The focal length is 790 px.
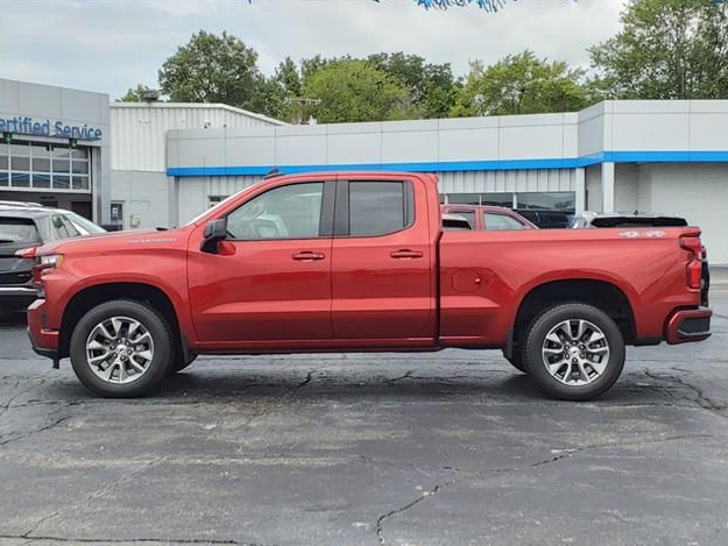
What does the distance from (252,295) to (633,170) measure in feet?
74.3

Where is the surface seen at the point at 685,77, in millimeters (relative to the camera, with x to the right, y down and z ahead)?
(21537, -13109, 52908)

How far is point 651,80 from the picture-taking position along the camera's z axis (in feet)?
177

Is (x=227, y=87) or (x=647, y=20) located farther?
(x=227, y=87)

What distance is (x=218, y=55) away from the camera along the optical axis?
7792 centimetres

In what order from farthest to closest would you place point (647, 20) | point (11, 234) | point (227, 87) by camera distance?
point (227, 87) → point (647, 20) → point (11, 234)

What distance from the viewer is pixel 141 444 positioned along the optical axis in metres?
5.60

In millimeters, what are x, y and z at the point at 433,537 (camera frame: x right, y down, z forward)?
(348, 1318, 3930)

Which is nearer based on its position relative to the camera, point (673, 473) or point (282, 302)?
point (673, 473)

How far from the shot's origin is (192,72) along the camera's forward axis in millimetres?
77485

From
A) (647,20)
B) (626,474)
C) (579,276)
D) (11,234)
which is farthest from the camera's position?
(647,20)

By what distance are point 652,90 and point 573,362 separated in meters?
52.6

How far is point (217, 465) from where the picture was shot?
5.11 metres

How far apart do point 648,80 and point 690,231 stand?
52012mm

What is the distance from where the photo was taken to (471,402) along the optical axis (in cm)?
680

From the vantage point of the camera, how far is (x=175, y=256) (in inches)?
265

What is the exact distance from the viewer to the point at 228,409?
6616 mm

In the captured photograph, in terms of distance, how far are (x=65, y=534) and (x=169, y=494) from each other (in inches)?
26.4

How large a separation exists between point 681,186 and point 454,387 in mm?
21170

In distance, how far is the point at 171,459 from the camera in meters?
5.24

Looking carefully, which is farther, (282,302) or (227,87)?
(227,87)

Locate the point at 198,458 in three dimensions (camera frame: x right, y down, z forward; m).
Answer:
(-1.10, 1.24, 5.27)

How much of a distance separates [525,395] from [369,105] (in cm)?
6023
